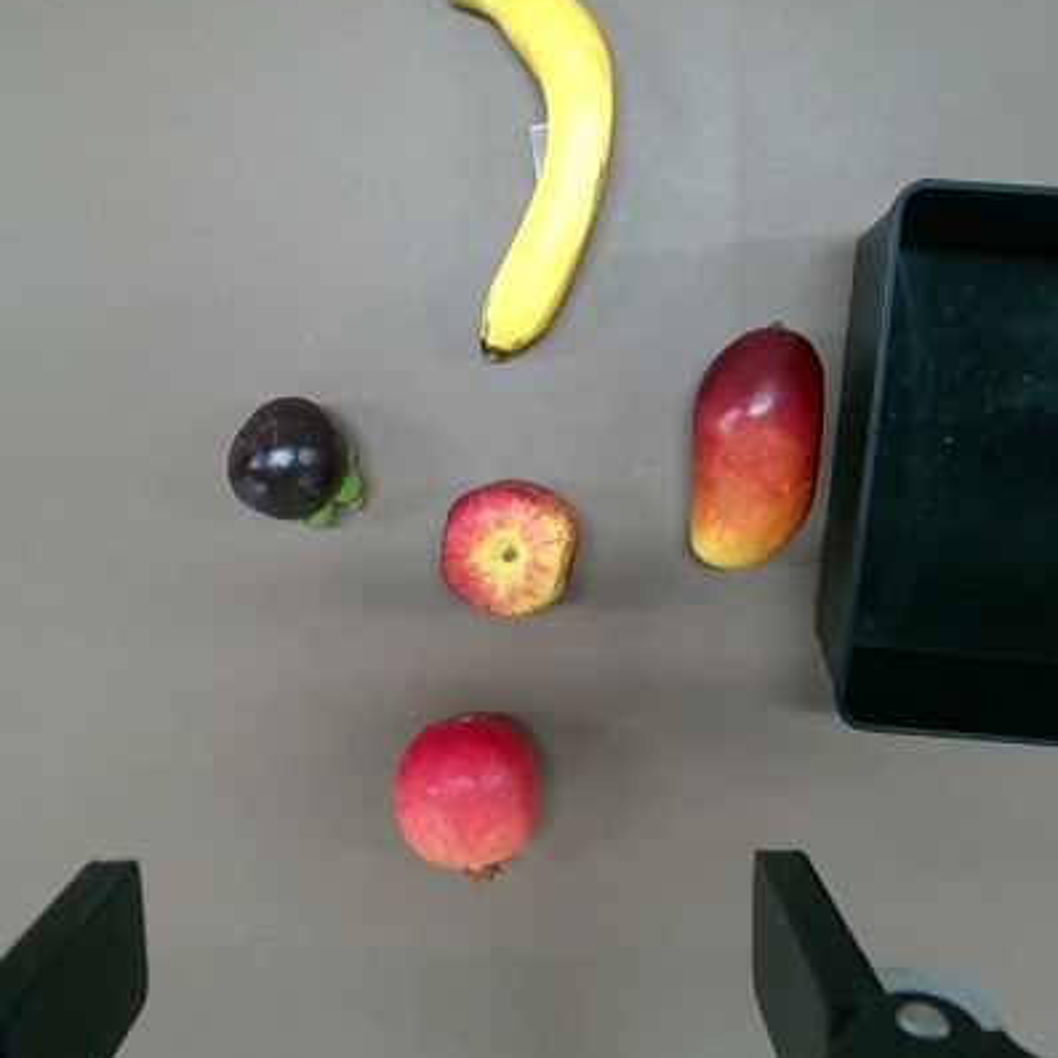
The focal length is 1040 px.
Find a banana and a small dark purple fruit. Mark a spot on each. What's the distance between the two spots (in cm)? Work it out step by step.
Banana: at (544, 22), depth ~ 48.9 cm
Small dark purple fruit: at (289, 457), depth ~ 50.5 cm
Offset in the image plane ~ 24.1 cm
Depth offset = 50.5 - 48.9 = 1.6 cm
Straight-line distance = sqrt(offset in the image plane**2 + depth offset**2) = sqrt(24.1**2 + 1.6**2) = 24.2 cm
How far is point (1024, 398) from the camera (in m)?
0.530
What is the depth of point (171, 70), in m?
0.536
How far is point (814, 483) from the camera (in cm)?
50.5
